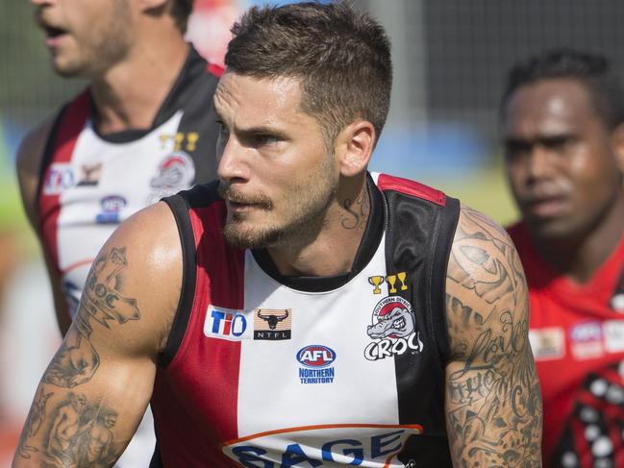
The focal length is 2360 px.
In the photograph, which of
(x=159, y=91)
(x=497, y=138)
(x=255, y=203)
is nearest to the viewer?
(x=255, y=203)

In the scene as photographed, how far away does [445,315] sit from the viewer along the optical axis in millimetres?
7051

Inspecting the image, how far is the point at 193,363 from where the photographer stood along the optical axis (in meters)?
7.10

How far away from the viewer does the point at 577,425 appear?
10.0 metres

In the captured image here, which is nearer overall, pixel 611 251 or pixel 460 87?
pixel 611 251

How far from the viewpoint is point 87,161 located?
31.8 ft

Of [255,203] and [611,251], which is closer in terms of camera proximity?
[255,203]

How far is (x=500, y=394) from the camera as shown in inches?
280

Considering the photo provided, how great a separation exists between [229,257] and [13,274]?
11.2m

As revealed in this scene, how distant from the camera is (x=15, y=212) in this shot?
1898 cm

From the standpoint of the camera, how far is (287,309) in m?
7.25

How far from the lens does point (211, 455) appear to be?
7469 millimetres

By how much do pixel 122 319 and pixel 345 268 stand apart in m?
0.87

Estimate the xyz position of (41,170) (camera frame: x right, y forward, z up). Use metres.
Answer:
(-1.13, 9.91, 0.27)

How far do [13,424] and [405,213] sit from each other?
10.3 metres

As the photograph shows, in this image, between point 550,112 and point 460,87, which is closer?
point 550,112

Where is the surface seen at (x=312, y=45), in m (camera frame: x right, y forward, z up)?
(0.00, 6.99, 0.56)

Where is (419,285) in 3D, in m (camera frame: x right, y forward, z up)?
(0.32, 7.12, -0.16)

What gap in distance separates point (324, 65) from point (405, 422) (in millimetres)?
1149

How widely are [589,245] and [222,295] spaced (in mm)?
3927

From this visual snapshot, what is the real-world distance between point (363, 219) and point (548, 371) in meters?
3.06

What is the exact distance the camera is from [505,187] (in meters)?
21.0

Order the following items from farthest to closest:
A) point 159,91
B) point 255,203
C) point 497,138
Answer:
point 497,138 > point 159,91 > point 255,203
